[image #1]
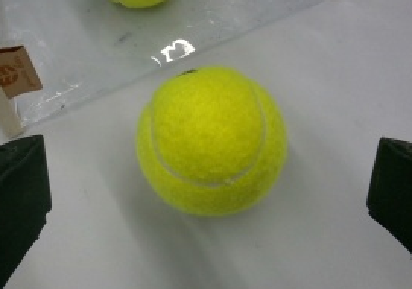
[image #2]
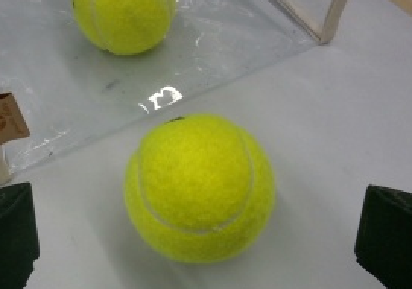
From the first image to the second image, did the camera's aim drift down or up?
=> up
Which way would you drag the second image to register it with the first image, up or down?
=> up
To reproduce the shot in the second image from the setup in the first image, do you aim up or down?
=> up
